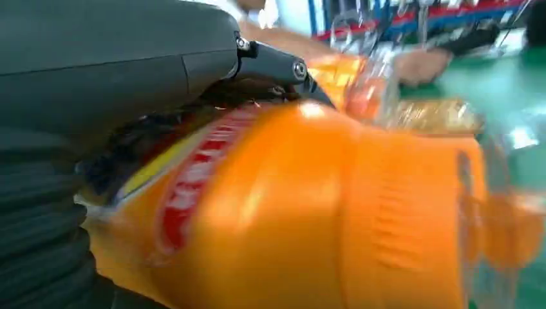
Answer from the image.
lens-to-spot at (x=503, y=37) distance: 59.4 cm
